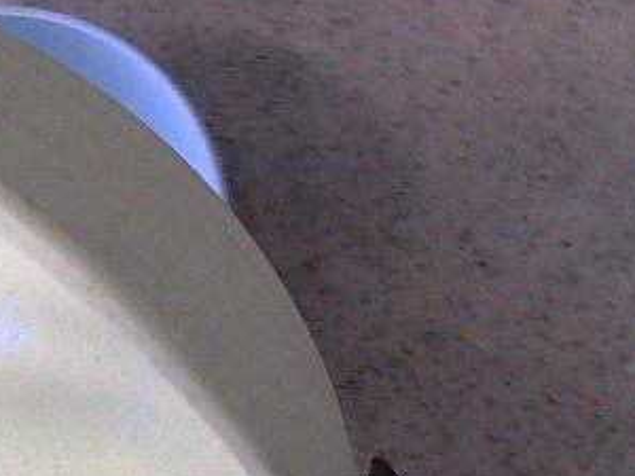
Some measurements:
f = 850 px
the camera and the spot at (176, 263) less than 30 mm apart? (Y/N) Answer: N
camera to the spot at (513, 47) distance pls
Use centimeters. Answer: Around 27.5 cm.
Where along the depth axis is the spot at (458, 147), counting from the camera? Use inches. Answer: That's 10.5 in.
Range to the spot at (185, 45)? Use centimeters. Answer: About 28.2 cm from the camera.
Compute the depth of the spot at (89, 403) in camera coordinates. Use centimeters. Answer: Around 12.8 cm.
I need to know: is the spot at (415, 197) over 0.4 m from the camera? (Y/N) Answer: N
